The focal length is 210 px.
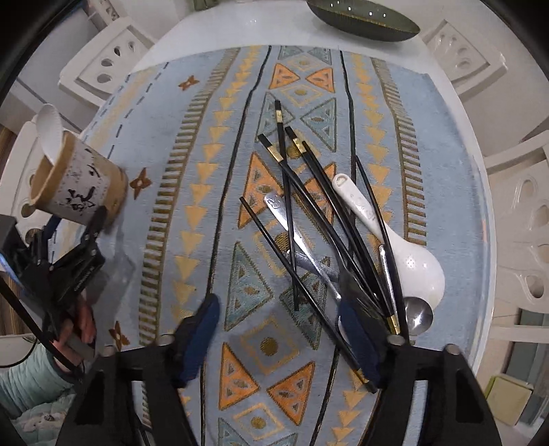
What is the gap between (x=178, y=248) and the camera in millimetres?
204

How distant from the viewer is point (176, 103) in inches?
9.70

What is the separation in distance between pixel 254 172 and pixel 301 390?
228mm

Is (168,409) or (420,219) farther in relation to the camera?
(420,219)

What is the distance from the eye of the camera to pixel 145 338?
0.191 meters

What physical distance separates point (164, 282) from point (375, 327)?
0.201 m

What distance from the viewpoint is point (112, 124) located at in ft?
0.847

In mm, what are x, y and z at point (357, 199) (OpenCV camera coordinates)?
(77, -40, 185)

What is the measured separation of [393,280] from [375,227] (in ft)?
0.171

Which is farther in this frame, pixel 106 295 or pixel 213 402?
pixel 106 295

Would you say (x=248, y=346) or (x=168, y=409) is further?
(x=248, y=346)

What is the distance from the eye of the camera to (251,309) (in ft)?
0.618

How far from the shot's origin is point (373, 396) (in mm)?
160

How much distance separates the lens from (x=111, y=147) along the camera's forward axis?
0.244 metres

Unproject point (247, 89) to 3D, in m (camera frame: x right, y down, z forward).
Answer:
(-0.040, -0.217, 0.239)

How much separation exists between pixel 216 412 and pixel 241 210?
225mm

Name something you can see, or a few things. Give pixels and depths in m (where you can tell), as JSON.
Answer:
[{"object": "white ladle", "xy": [412, 264], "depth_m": 0.173}, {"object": "metal spoon", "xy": [417, 316], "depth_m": 0.160}, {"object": "patterned cloth", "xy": [192, 192], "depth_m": 0.213}, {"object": "wooden holder", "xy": [77, 185]}]

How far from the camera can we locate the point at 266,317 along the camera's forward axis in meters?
0.186
